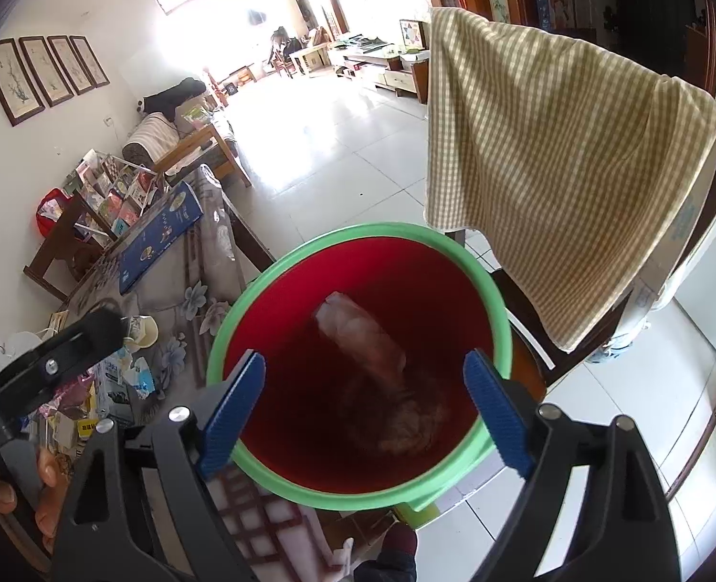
Prompt: How far is point (479, 91) from me, looking through this camera?
(A) 6.2 inches
(B) 11.3 inches
Response: (B) 11.3 inches

Prompt: So is point (259, 222) further from the camera than 90 inches, would you say?
(A) Yes
(B) No
Response: (B) No

Prompt: is point (421, 67) more distant from the lens than point (507, 223)
(A) No
(B) Yes
Response: (B) Yes

Prompt: Any idea how far point (303, 347) is from point (507, 223)?
(A) 7.4 inches
(B) 4.2 inches
(C) 12.9 inches
Response: (C) 12.9 inches

Prompt: What's the depth of point (505, 481) in this frame?
(A) 41.8 inches
(B) 64.8 inches
(C) 100.2 inches
(D) 27.0 inches
Response: (D) 27.0 inches

Prompt: At what distance from the camera does point (303, 347) appear?
(A) 8.8 inches
(B) 13.1 inches
Response: (B) 13.1 inches

Prompt: Find the depth of point (418, 291).
(A) 18.7 inches
(B) 49.5 inches
(C) 11.5 inches
(D) 30.4 inches
Response: (C) 11.5 inches

Prompt: Determine the distance from point (418, 291) to point (421, 67).
(A) 89.9 inches
(B) 135.6 inches
Response: (A) 89.9 inches

